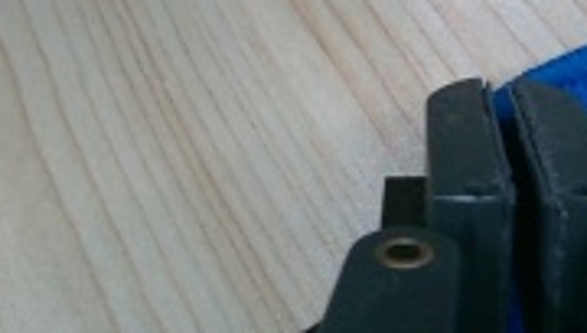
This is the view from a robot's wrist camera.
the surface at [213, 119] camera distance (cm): 12.5
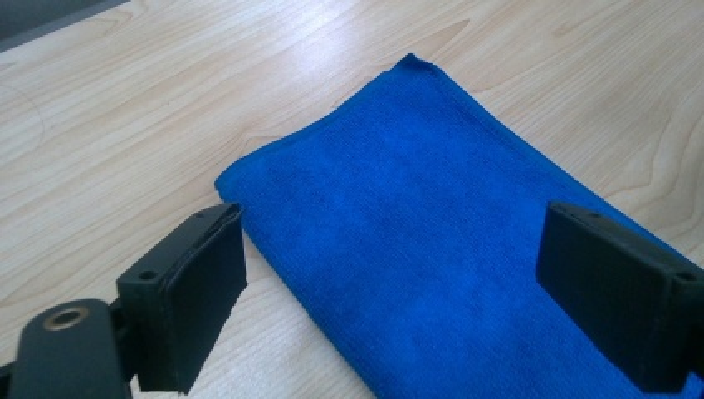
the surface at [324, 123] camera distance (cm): 21.7
